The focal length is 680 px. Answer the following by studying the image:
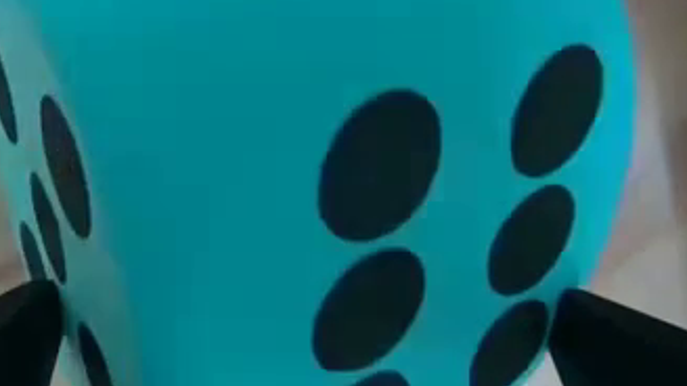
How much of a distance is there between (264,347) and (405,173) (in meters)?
0.03

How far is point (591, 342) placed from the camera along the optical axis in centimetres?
10.2

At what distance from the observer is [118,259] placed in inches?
2.67

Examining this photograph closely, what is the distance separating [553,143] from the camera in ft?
0.30

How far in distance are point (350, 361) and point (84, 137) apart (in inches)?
1.63

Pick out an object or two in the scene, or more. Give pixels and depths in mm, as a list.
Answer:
- teal dotted dice cube (296,183): 70 mm

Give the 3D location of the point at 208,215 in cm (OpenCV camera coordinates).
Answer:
(-1.4, 0.2, 6.7)

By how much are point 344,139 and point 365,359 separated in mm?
30

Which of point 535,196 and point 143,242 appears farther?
point 535,196

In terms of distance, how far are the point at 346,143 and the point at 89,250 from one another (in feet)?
0.10

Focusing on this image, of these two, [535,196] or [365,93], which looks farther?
[535,196]

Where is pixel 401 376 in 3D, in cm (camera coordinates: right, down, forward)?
(0.7, 2.4, 9.1)

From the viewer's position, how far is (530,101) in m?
0.09

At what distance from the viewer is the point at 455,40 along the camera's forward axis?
76 millimetres

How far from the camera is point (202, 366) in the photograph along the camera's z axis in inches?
2.85

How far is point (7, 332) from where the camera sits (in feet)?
0.27

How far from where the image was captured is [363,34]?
70mm
